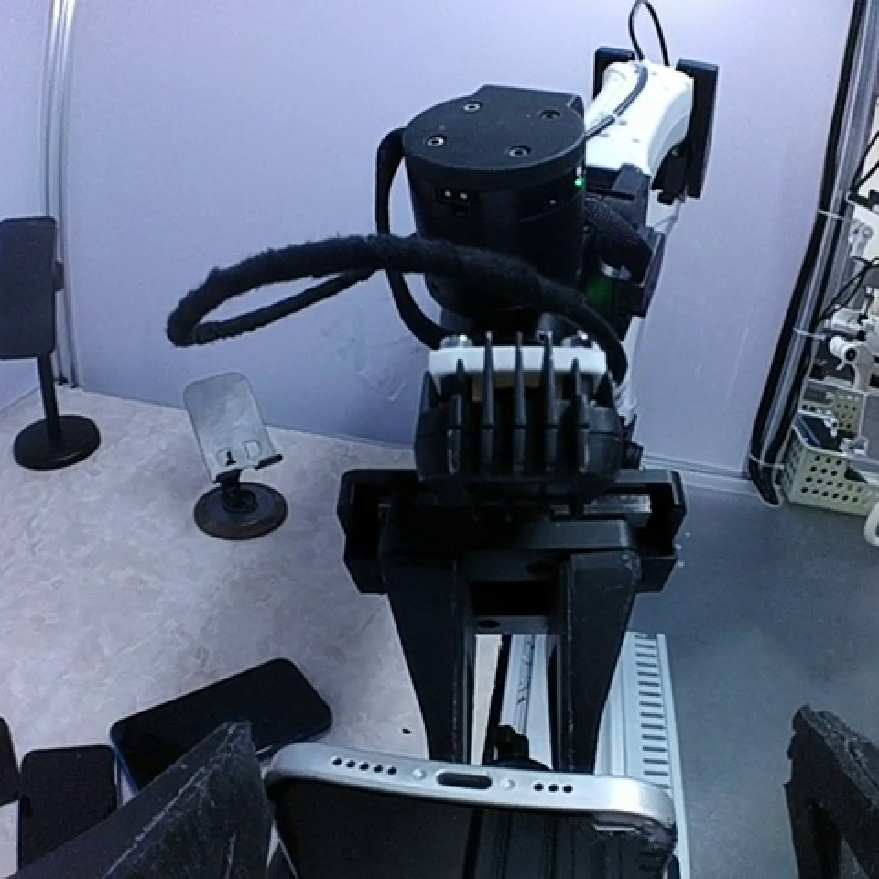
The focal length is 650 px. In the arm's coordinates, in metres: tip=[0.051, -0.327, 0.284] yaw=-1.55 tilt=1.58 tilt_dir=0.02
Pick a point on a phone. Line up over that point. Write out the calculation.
Phone: pixel (471, 788)
Spot straight below the gripper: (524, 769)
Offset right in the picture ≈ -0.008 m
Offset up in the picture ≈ -0.003 m
Picture right, in the arm's axes = (cos(yaw), sin(yaw)) = (cos(-1.55), sin(-1.55)) = (0.021, -1.000)
Picture up, in the arm's axes = (-sin(yaw), cos(yaw)) = (1.000, 0.021)
Move = offset right × picture right + offset up × picture up = -0.008 × (0.021, -1.000) + (-0.003) × (1.000, 0.021) = (-0.003, 0.008) m
Goal = tip + move = (0.051, -0.327) + (-0.003, 0.008) = (0.048, -0.319) m
Length of the move = √((-0.003)² + 0.008²) = 0.009 m
Lined up before moving (within 0.02 m)? 0.009 < 0.02, so yes
